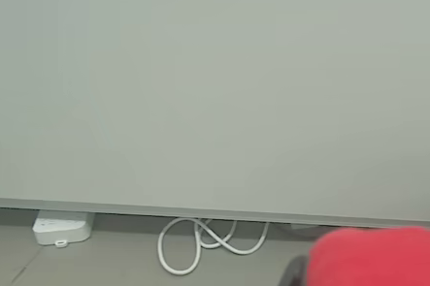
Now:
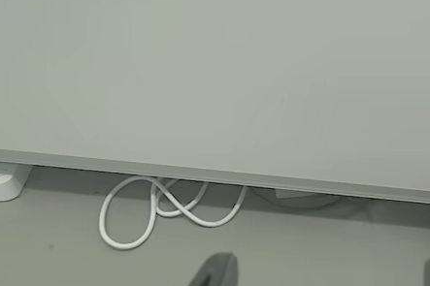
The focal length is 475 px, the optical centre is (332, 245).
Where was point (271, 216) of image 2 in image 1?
[289, 244]
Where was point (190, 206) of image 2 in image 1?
[227, 239]
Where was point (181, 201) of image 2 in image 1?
[219, 235]
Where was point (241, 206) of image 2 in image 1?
[266, 238]
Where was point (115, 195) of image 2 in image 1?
[165, 233]
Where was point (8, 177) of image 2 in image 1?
[82, 223]
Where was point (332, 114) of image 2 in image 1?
[336, 168]
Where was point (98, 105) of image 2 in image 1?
[160, 167]
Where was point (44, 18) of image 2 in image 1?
[124, 109]
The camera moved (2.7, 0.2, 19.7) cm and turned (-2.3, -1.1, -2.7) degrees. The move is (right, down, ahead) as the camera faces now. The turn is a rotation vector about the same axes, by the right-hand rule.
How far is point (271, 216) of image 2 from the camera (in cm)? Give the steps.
Match in image 1: (289, 244)
Lens distortion: small
Corrected for the turn = (289, 244) rotated by (2.3, 1.1, 2.7) degrees = (299, 223)
Parallax in x = 299 - 271 = 28 px
Pixels from centre = 299 - 332 = -33 px
Depth = (focal length * move right - pixels from centre * move ahead) / parallax = (475 * 2.7 - (-33) * 19.7) / 28 = (1282.5 - (-650.1)) / 28 = 1932.6 / 28 = 69.0 cm
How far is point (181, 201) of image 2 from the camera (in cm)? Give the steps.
Match in image 1: (219, 235)
Lens distortion: small
Corrected for the turn = (219, 235) rotated by (2.3, 1.1, 2.7) degrees = (229, 211)
Parallax in x = 229 - 181 = 48 px
Pixels from centre = 229 - 332 = -103 px
Depth = (focal length * move right - pixels from centre * move ahead) / parallax = (475 * 2.7 - (-103) * 19.7) / 48 = (1282.5 - (-2029.1)) / 48 = 3311.6 / 48 = 69.0 cm
